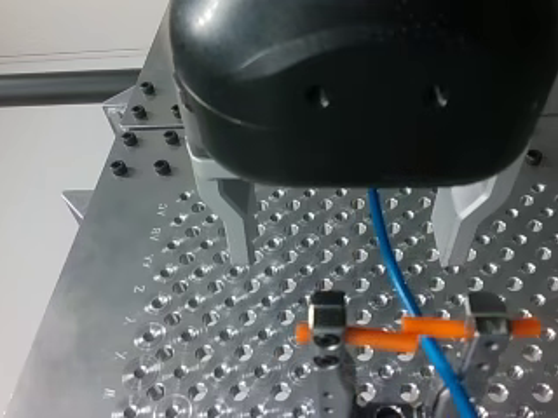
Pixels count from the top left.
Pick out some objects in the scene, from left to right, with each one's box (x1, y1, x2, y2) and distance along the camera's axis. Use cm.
1. black screw: [110, 160, 127, 176]; 35.2 cm
2. black screw: [153, 160, 171, 176]; 35.0 cm
3. orange plastic clip: [296, 322, 418, 352]; 8.6 cm
4. black screw: [314, 334, 340, 348]; 8.4 cm
5. black screw: [314, 355, 340, 369]; 9.0 cm
6. orange plastic clip: [401, 317, 541, 338]; 8.3 cm
7. metal clamp post: [432, 293, 511, 418]; 8.1 cm
8. black screw: [525, 150, 544, 167]; 33.4 cm

